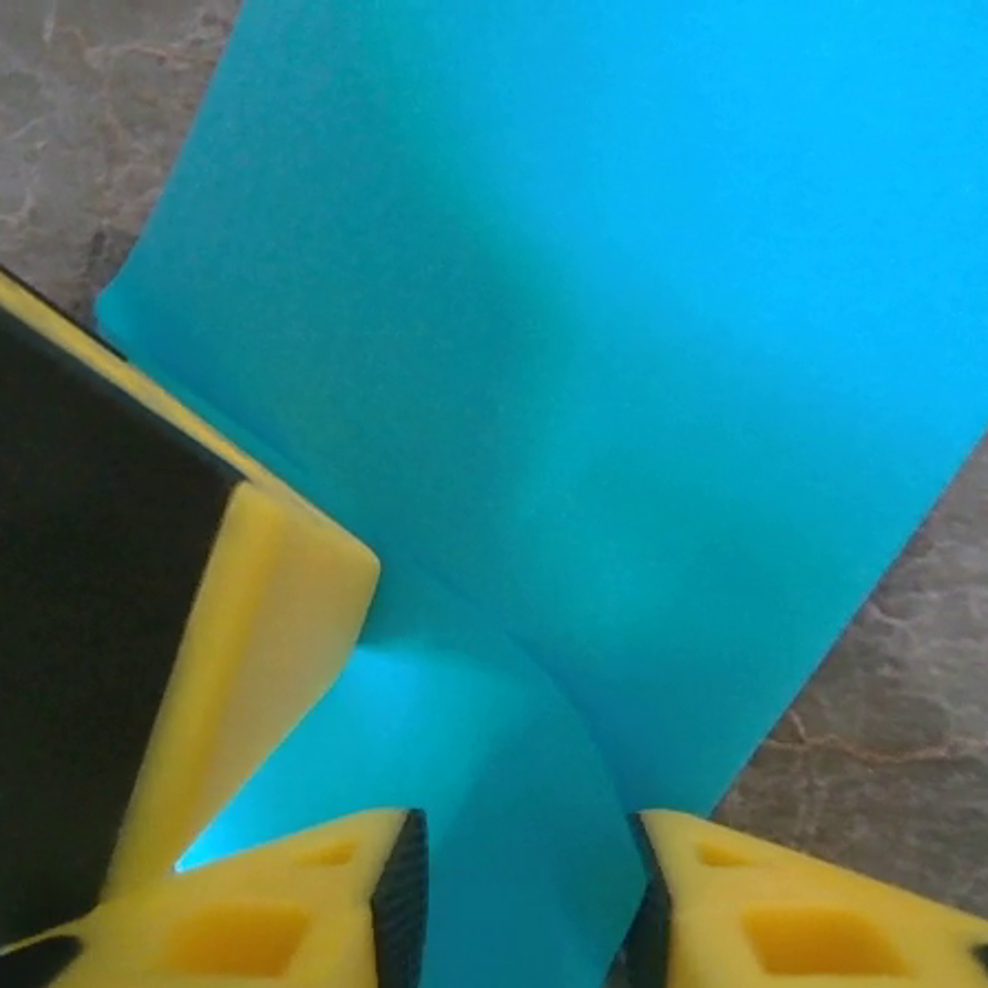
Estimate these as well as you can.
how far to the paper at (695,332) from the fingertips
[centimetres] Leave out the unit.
6

